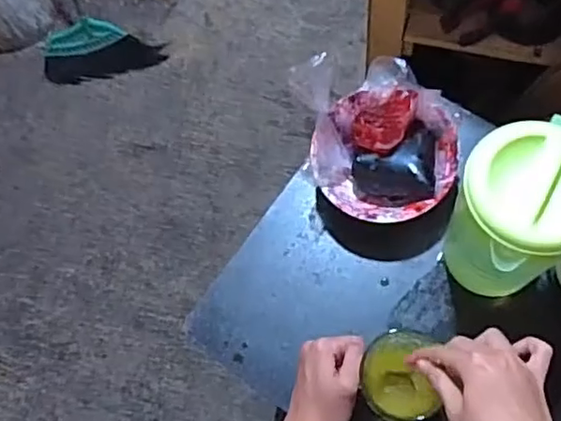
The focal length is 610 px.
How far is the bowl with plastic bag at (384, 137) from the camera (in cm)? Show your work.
Edges: (379, 58), (379, 224)
Actual size ≈ 17.9 cm
Apparent size = 224 - 58 = 166 px
Distance from the camera = focal length × actual size / apparent size = 610 × 17.9 / 166 = 65.8 cm
